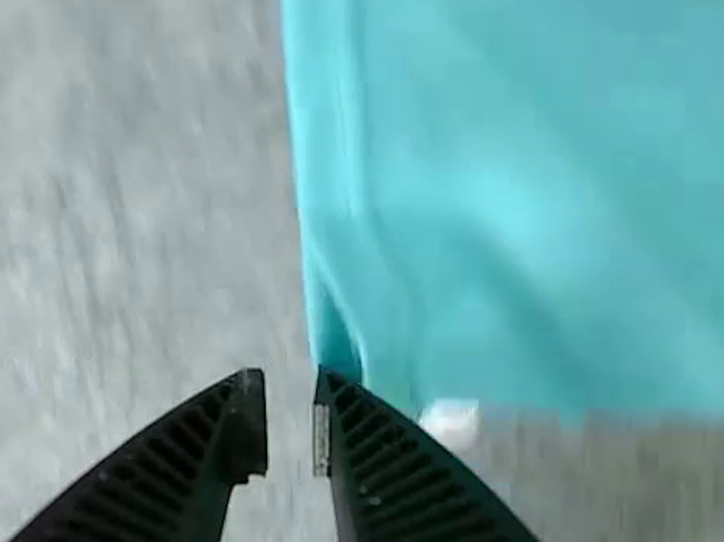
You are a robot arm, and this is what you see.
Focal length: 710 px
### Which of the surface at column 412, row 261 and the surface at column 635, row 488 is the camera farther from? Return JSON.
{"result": "surface at column 635, row 488"}

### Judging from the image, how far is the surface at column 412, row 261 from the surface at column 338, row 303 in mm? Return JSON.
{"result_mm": 22}

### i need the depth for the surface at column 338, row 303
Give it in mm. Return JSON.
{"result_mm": 183}

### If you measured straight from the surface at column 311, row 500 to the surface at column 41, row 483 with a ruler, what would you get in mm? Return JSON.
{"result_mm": 87}

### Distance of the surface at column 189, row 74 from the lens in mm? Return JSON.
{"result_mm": 172}

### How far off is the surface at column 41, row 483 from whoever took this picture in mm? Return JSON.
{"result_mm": 219}

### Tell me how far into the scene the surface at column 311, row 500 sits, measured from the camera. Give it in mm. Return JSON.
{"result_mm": 229}

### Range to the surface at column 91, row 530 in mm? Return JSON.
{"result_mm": 87}

